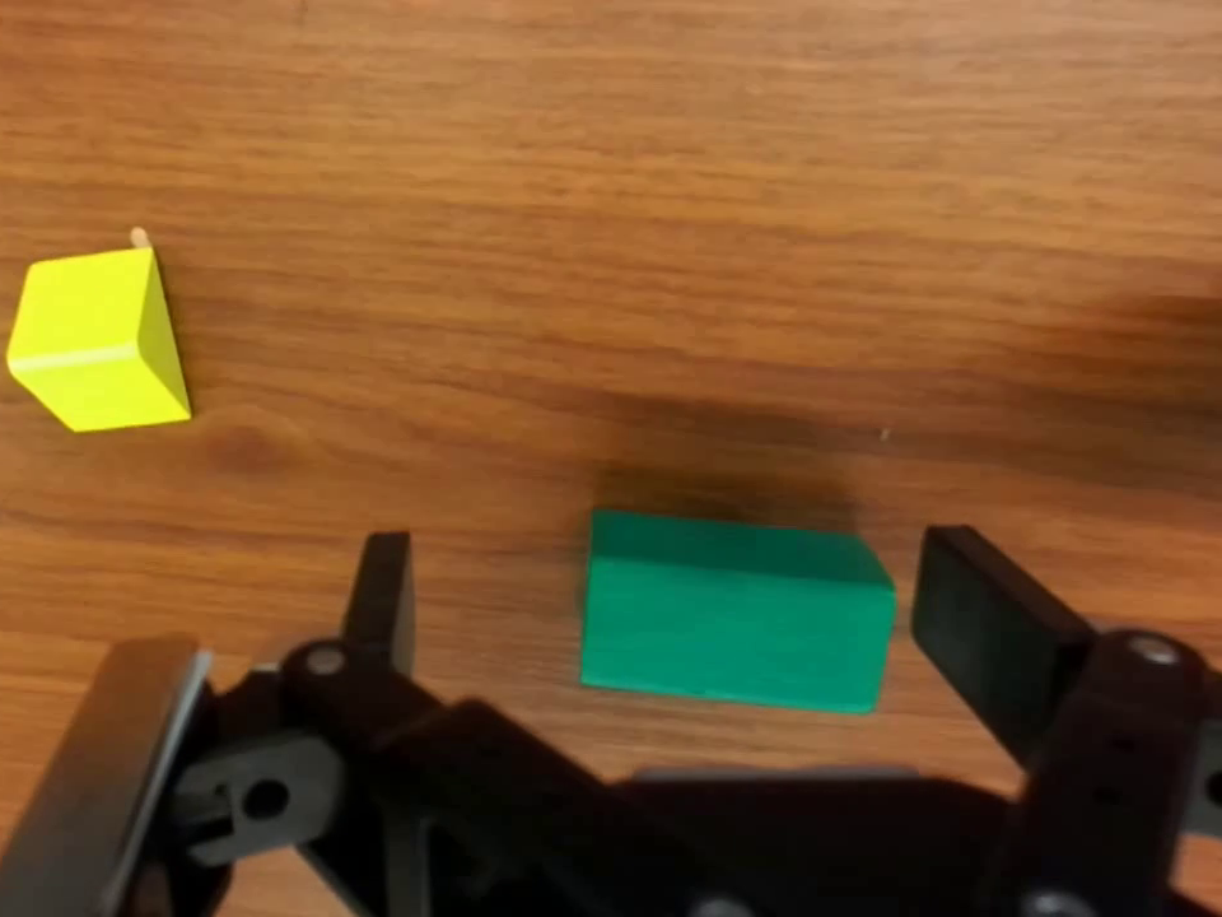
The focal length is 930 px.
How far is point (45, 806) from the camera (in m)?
0.088
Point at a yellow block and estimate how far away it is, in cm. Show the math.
Position in the image: (89, 341)
Endpoints: (81, 256), (104, 428)
Size in pixels = √((104 - 81)² + (428 - 256)²) = 174 px
Actual size ≈ 3.8 cm
Depth = focal length × actual size / size in pixels = 930 × 3.8 / 174 = 20.3 cm
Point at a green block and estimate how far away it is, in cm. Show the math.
Position in the image: (741, 613)
Endpoints: (585, 597), (891, 628)
Size in pixels = √((891 - 585)² + (628 - 597)²) = 308 px
Actual size ≈ 5.7 cm
Depth = focal length × actual size / size in pixels = 930 × 5.7 / 308 = 17.2 cm
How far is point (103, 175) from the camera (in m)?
0.202
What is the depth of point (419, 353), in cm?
20.6
